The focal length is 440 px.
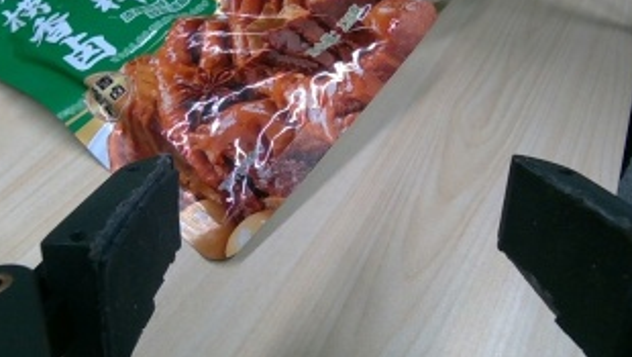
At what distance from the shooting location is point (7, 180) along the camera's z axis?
0.17 m

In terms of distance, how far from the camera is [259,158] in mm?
182

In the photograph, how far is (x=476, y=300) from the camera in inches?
6.75

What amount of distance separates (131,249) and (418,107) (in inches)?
7.23

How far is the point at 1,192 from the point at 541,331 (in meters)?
0.21

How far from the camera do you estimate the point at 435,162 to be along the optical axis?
0.686ft

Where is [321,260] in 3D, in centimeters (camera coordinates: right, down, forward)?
(0.2, 3.1, 17.3)

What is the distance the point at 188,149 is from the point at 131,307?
0.11m

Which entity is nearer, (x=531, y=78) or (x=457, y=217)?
(x=457, y=217)

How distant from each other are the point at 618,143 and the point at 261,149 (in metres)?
0.19

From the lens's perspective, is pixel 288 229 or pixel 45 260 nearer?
pixel 45 260

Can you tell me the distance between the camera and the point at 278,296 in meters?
0.16

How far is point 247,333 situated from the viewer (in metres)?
0.15

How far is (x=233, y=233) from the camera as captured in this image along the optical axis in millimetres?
171

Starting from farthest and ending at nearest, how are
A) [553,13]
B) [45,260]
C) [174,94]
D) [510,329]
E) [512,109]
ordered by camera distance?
[553,13] → [512,109] → [174,94] → [510,329] → [45,260]

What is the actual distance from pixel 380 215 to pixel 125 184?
0.408ft

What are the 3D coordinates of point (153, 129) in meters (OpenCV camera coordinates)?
(-0.068, -0.021, 0.183)

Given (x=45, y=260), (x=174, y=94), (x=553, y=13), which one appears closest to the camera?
(x=45, y=260)

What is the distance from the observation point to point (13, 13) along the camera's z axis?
0.717 ft

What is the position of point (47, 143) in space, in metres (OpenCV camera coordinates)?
(-0.116, -0.015, 0.186)

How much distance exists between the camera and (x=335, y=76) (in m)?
0.20

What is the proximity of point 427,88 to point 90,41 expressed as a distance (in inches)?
6.76

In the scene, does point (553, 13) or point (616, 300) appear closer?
point (616, 300)
